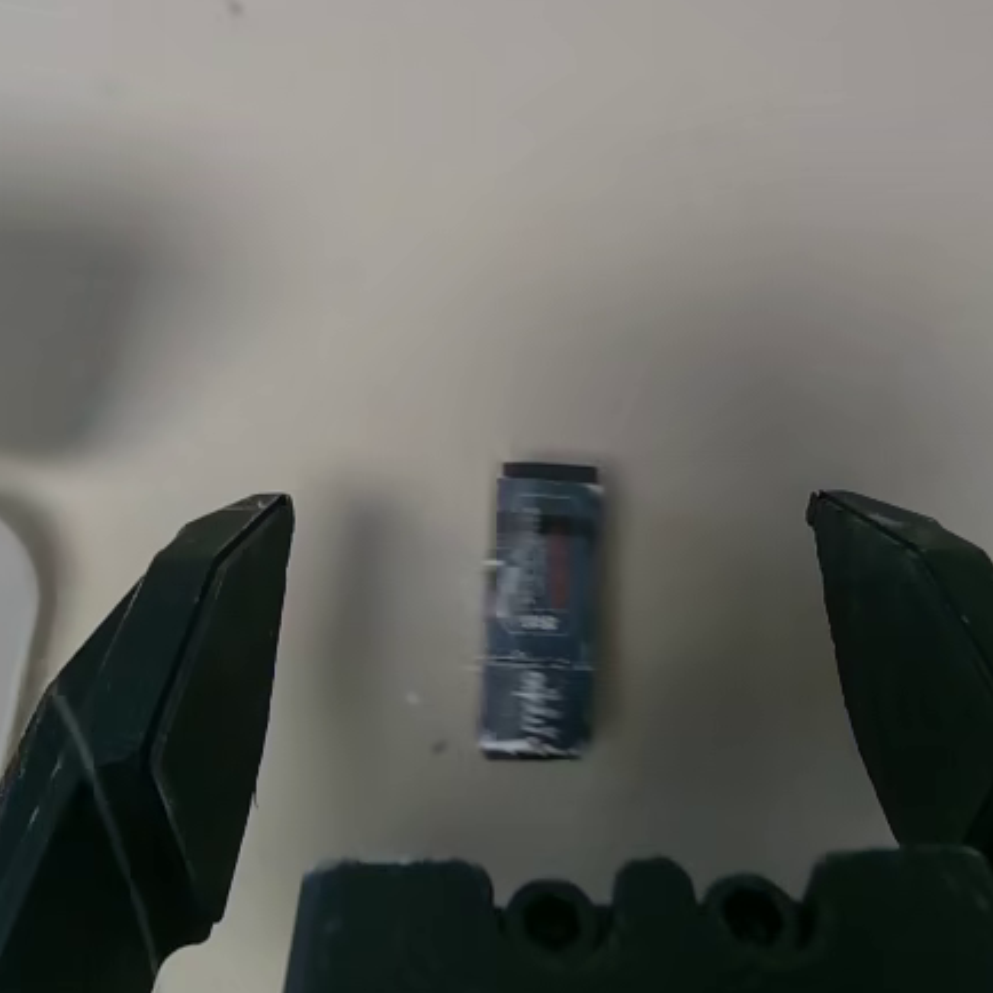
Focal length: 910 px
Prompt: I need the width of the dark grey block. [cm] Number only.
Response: 1.7

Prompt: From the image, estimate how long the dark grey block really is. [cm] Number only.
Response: 4.1

